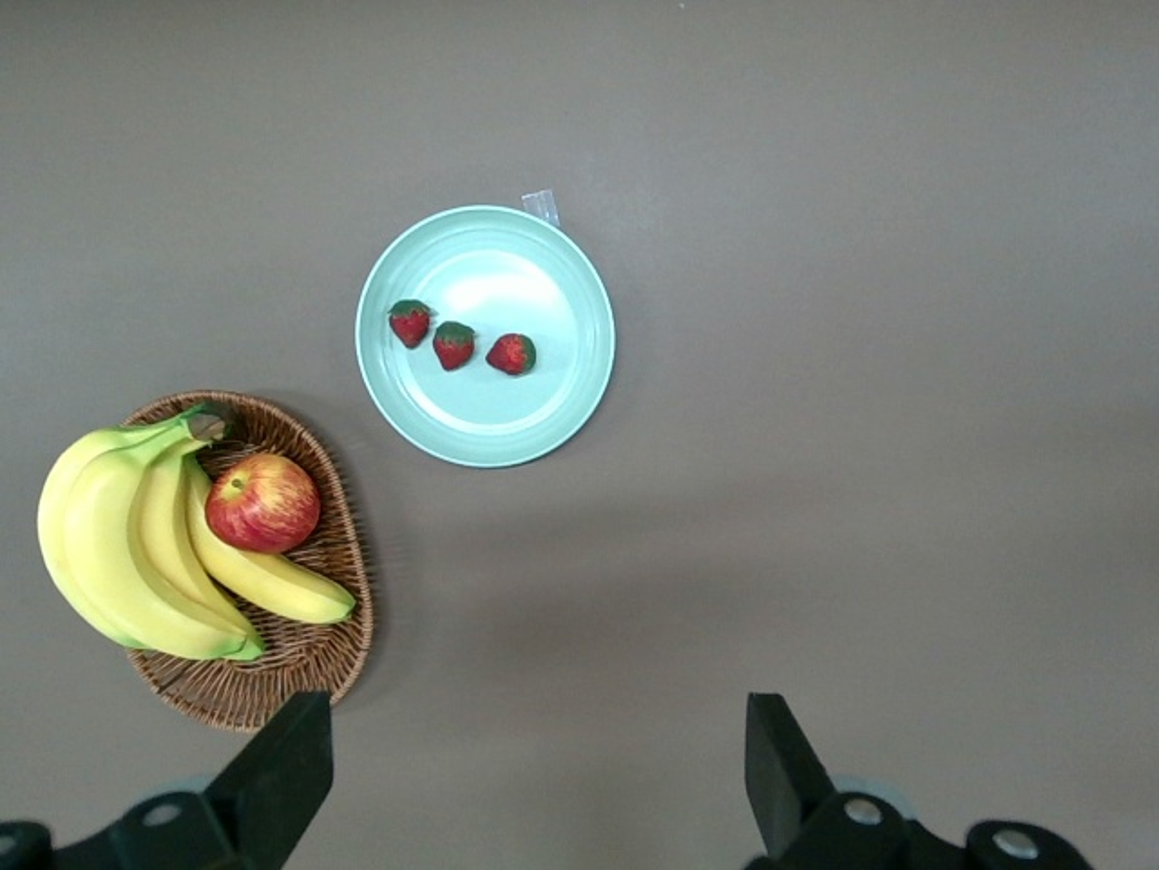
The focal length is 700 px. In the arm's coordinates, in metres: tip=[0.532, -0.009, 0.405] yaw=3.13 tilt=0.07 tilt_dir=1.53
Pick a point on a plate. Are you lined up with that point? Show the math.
Plate: at (544, 426)
Where the gripper would land: (573, 440)
Offset right in the picture ≈ -0.022 m
Offset up in the picture ≈ 0.014 m
Picture right, in the arm's axes = (cos(yaw), sin(yaw)) = (cos(3.13), sin(3.13)) = (-1.000, 0.012)
Picture up, in the arm's axes = (-sin(yaw), cos(yaw)) = (-0.012, -1.000)
Move = offset right × picture right + offset up × picture up = -0.022 × (-1.000, 0.012) + 0.014 × (-0.012, -1.000) = (0.022, -0.014) m
New position = tip + move = (0.532, -0.009) + (0.022, -0.014) = (0.554, -0.023) m
Distance to move = √(0.022² + (-0.014)²) = 0.026 m
Lined up (within 0.02 m)? 0.026 ≥ 0.02, so no
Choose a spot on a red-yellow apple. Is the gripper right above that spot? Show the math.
Red-yellow apple: at (261, 504)
Where the gripper would land: (573, 440)
Offset right in the picture ≈ -0.225 m
Offset up in the picture ≈ -0.032 m
Picture right, in the arm's axes = (cos(yaw), sin(yaw)) = (cos(3.13), sin(3.13)) = (-1.000, 0.012)
Picture up, in the arm's axes = (-sin(yaw), cos(yaw)) = (-0.012, -1.000)
Move = offset right × picture right + offset up × picture up = -0.225 × (-1.000, 0.012) + (-0.032) × (-0.012, -1.000) = (0.225, 0.029) m
New position = tip + move = (0.532, -0.009) + (0.225, 0.029) = (0.757, 0.020) m
Distance to move = √(0.225² + 0.029²) = 0.227 m
Lined up (within 0.02 m)? 0.227 ≥ 0.02, so no
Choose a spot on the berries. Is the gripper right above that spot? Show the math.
Berries: at (455, 341)
Where the gripper would land: (573, 440)
Offset right in the picture ≈ -0.087 m
Offset up in the picture ≈ 0.082 m
Picture right, in the arm's axes = (cos(yaw), sin(yaw)) = (cos(3.13), sin(3.13)) = (-1.000, 0.012)
Picture up, in the arm's axes = (-sin(yaw), cos(yaw)) = (-0.012, -1.000)
Move = offset right × picture right + offset up × picture up = -0.087 × (-1.000, 0.012) + 0.082 × (-0.012, -1.000) = (0.086, -0.083) m
New position = tip + move = (0.532, -0.009) + (0.086, -0.083) = (0.618, -0.092) m
Distance to move = √(0.086² + (-0.083)²) = 0.120 m
Lined up (within 0.02 m)? 0.120 ≥ 0.02, so no
